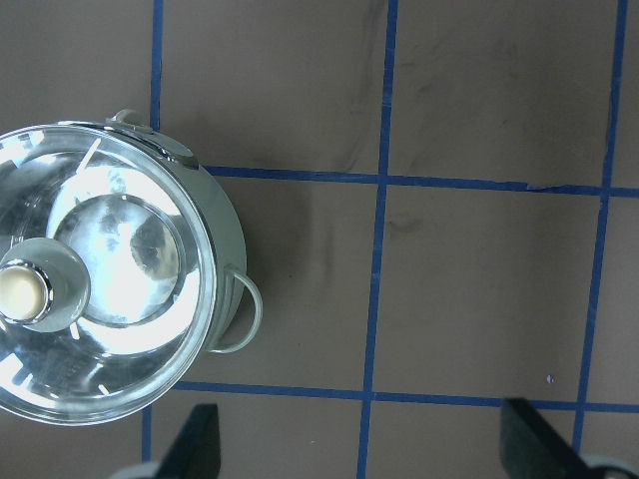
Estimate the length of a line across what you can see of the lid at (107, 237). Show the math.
Real size ≈ 23.5 cm
Endpoints: (107, 127), (107, 420)
Size in pixels = 420 − 127 = 293 px
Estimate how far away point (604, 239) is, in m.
0.484
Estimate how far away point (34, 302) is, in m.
0.300
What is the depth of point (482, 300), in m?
0.492
